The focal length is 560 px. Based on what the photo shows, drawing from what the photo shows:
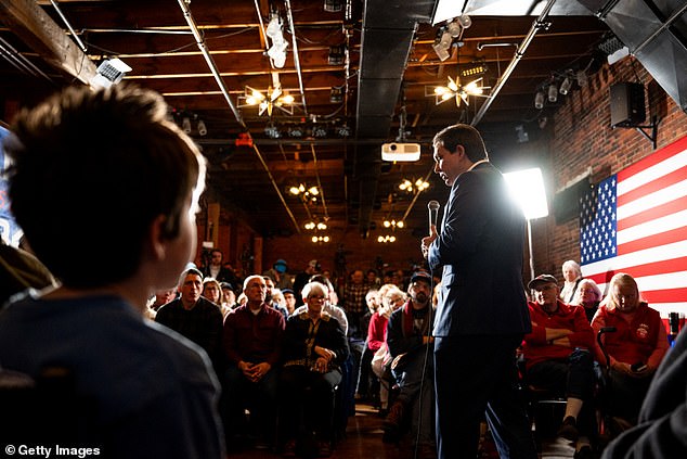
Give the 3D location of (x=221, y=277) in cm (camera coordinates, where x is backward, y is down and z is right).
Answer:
(-986, 84, -214)

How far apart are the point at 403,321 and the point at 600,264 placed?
11.4 feet

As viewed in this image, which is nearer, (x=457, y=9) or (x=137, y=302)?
(x=137, y=302)

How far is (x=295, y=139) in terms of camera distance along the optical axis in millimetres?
9047

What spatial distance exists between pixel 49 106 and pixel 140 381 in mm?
354

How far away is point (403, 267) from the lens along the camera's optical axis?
1980cm

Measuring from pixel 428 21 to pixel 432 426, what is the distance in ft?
11.5

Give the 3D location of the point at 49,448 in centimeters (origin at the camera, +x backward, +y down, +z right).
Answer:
(-54, 21, -29)

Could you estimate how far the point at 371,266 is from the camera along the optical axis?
19984mm

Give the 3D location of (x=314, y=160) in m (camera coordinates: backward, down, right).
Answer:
(-11.34, -1.40, -0.58)

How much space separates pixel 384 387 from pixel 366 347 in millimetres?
577

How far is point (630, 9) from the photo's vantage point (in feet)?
13.7

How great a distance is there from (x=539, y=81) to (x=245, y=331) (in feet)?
18.3

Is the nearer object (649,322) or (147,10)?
(649,322)

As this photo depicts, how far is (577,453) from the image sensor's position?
3.83 m

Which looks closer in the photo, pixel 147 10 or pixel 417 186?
pixel 147 10

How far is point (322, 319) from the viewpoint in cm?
502

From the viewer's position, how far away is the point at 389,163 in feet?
36.5

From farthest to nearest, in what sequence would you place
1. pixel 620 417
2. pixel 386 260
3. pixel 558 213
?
1. pixel 386 260
2. pixel 558 213
3. pixel 620 417

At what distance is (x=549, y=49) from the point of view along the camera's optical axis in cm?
685

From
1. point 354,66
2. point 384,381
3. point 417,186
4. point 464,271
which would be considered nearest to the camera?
point 464,271

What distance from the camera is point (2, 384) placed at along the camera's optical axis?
1.75 ft

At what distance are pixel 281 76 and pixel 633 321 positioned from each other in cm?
527
